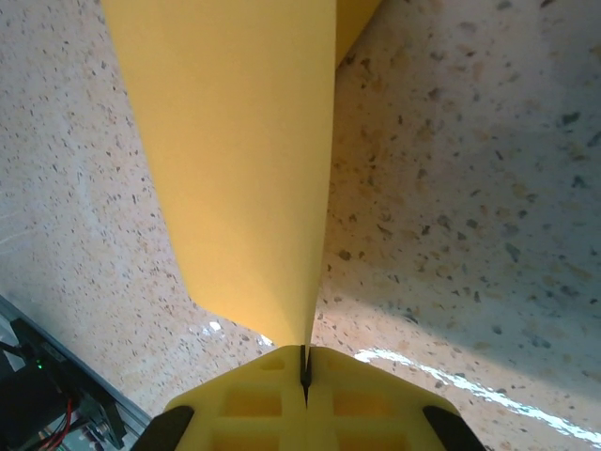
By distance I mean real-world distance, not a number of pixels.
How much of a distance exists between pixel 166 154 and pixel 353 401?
100 millimetres

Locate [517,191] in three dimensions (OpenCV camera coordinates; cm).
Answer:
(4.3, -0.8, 7.2)

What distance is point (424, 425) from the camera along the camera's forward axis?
56 millimetres

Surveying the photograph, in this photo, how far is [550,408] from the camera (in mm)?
86

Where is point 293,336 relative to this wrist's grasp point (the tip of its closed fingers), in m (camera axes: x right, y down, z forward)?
(-0.004, 0.000, 0.027)

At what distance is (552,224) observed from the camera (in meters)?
0.07

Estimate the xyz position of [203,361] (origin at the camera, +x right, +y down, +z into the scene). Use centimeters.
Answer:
(-4.9, 6.6, 18.4)

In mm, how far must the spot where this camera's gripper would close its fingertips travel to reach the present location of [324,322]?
29

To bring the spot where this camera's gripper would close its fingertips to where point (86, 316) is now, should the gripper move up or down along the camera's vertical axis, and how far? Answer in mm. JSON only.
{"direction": "down", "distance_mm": 30}

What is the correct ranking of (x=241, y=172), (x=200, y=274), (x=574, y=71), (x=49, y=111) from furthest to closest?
(x=49, y=111)
(x=200, y=274)
(x=241, y=172)
(x=574, y=71)

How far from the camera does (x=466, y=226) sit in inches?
3.18

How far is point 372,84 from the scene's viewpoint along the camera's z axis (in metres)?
0.08

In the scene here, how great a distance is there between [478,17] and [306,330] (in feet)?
0.27

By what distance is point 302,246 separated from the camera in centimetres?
10.4

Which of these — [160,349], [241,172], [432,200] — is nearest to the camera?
[432,200]

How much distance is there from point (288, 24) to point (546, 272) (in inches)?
2.96

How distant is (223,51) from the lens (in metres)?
0.09

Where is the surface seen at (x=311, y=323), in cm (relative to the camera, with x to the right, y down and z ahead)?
(0.3, 2.6, 10.1)

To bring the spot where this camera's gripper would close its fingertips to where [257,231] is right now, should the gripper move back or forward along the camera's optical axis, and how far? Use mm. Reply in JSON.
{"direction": "forward", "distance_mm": 22}

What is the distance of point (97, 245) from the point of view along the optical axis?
0.20 metres

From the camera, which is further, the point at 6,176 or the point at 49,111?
the point at 6,176

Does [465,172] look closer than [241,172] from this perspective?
Yes

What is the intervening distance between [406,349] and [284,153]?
0.211ft

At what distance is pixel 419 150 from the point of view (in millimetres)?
80

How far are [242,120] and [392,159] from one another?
0.135ft

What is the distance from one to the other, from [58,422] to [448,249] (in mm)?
465

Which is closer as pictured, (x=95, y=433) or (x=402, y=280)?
(x=402, y=280)
